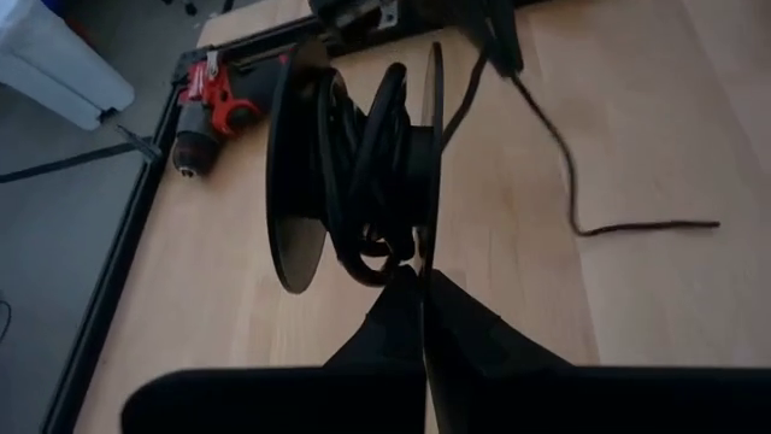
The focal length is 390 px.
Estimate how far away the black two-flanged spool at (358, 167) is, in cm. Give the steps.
Physical size ≈ 4.5 cm
Edge pixels: (268, 165), (440, 170)
Size in pixels = √((440 - 268)² + (170 - 165)²) = 172 px
Depth = focal length × physical size / size in pixels = 390 × 4.5 / 172 = 10.2 cm
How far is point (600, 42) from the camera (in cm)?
37.3
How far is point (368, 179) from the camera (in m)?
0.105
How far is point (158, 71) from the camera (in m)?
2.188
